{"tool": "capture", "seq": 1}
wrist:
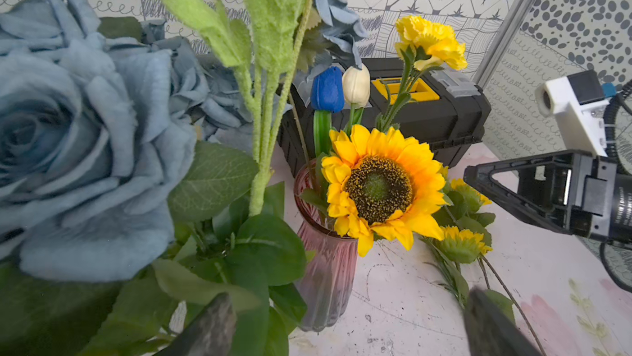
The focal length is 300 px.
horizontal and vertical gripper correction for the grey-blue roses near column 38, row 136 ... left 3.9 inches, then up 1.7 inches
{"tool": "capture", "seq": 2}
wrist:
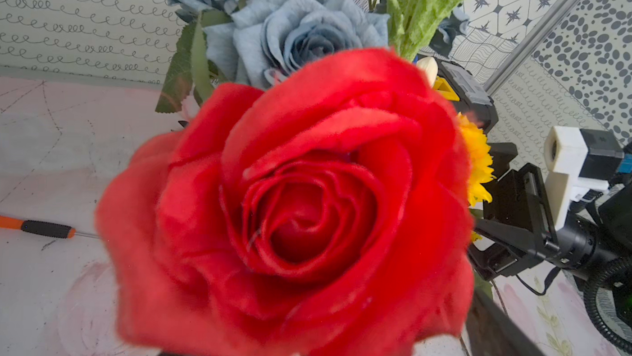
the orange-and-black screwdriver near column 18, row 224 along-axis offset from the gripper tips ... 7.6 inches
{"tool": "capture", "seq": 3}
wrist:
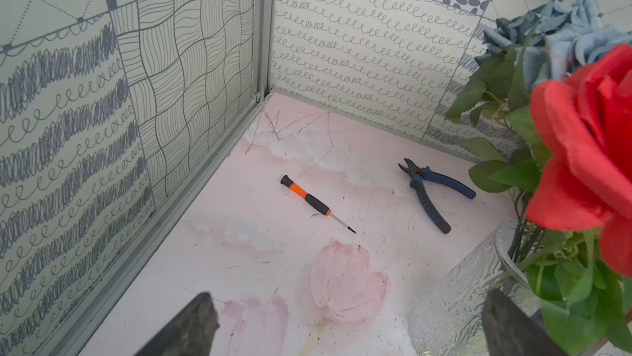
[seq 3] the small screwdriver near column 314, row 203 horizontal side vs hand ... left
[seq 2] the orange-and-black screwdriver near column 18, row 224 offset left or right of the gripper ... left 14.2 inches
